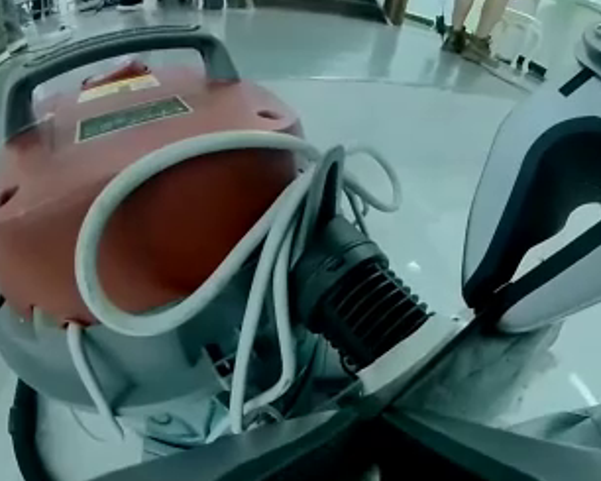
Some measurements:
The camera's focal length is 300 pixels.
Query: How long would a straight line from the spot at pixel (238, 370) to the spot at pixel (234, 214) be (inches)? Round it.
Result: ~3 in
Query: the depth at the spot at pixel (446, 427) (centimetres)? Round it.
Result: ~7 cm
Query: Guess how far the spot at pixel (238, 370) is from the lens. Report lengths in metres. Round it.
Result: ~0.14 m
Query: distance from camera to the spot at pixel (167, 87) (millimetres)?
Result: ~202 mm
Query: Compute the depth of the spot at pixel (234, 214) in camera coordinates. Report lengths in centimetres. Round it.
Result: ~14 cm
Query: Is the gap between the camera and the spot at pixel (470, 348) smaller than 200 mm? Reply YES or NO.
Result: YES
